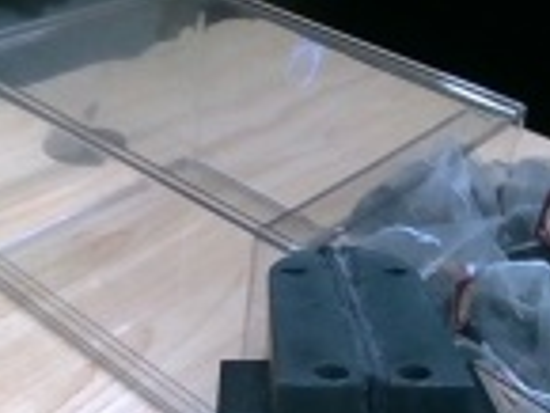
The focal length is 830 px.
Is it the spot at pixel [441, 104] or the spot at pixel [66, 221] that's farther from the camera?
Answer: Looking at the spot at pixel [441, 104] and the spot at pixel [66, 221], the one further back is the spot at pixel [441, 104].
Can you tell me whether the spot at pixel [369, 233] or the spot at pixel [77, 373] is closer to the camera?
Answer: Depth-wise, of the spot at pixel [369, 233] and the spot at pixel [77, 373], the nearer is the spot at pixel [369, 233].
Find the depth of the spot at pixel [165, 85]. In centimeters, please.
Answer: The depth of the spot at pixel [165, 85] is 44.7 centimetres.
